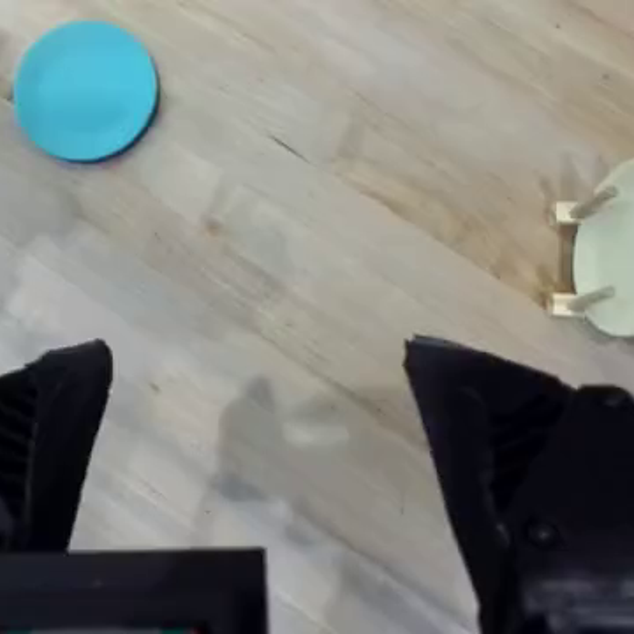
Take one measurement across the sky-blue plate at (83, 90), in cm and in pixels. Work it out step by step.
Real span ≈ 11.5 cm
Edge pixels: (14, 91), (157, 91)
Span in the image = 157 − 14 = 143 px
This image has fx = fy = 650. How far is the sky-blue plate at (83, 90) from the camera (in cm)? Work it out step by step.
Depth = focal length × real span / span in the image = 650 × 11.5 / 143 = 52.3 cm
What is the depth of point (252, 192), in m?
0.50
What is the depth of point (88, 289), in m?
0.50
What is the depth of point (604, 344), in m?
0.47
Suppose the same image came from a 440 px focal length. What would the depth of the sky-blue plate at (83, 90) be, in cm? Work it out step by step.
Depth = focal length × real span / span in the image = 440 × 11.5 / 143 = 35.4 cm
